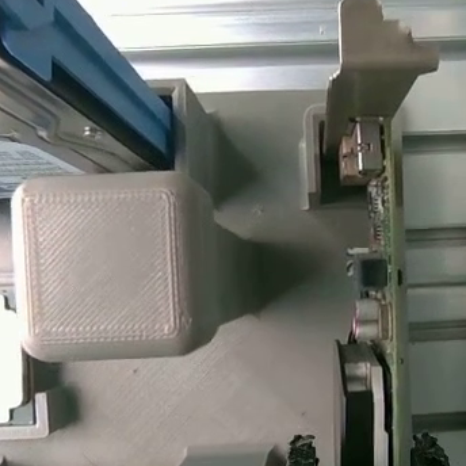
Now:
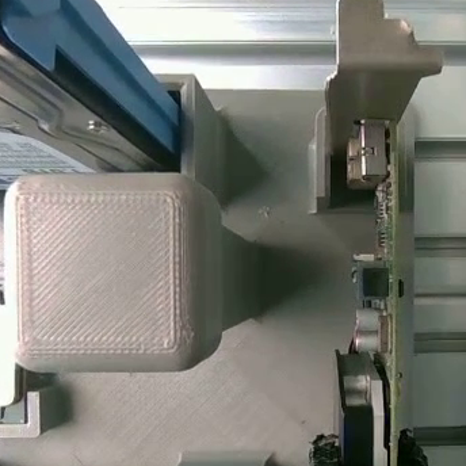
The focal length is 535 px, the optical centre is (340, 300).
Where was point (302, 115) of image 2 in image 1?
[292, 115]
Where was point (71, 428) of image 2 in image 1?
[78, 428]
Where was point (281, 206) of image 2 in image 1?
[275, 204]
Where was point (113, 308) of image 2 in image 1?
[116, 299]
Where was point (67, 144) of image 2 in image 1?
[64, 150]
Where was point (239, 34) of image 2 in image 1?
[228, 37]
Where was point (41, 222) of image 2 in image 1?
[46, 222]
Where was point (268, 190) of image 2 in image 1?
[263, 188]
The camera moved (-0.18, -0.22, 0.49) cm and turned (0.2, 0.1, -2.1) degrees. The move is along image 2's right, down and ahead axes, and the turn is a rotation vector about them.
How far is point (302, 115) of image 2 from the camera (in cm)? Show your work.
In image 1: (292, 115)
Lens distortion: small
With the camera's turn undone = (292, 115) rotated by (-0.2, -0.1, 2.1) degrees = (298, 115)
Shift in x = 298 - 302 = -4 px, too small to triangulate
Estimated depth ≈ 21.5 cm
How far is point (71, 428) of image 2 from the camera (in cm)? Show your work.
In image 1: (78, 428)
Lens distortion: small
With the camera's turn undone = (78, 428) rotated by (-0.2, -0.1, 2.1) degrees = (72, 420)
Shift in y = 420 - 428 = -8 px, too small to triangulate
Estimated depth ≈ 21.4 cm
